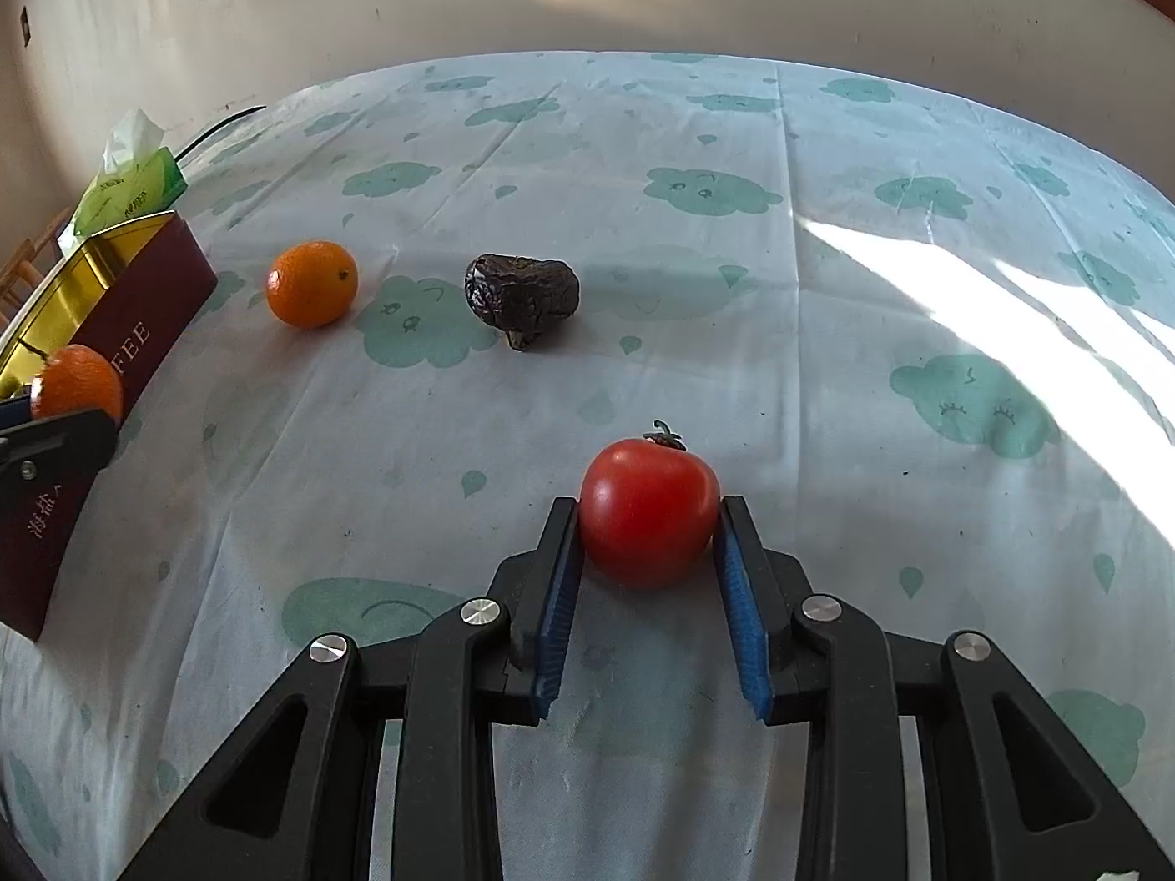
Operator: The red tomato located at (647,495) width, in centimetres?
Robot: 3.1 centimetres
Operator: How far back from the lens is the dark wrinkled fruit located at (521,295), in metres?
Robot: 0.152 metres
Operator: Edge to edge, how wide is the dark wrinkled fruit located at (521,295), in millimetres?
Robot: 31 millimetres
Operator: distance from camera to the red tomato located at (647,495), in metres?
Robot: 0.104 metres
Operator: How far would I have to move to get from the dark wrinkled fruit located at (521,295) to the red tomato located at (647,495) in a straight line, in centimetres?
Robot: 7.9 centimetres
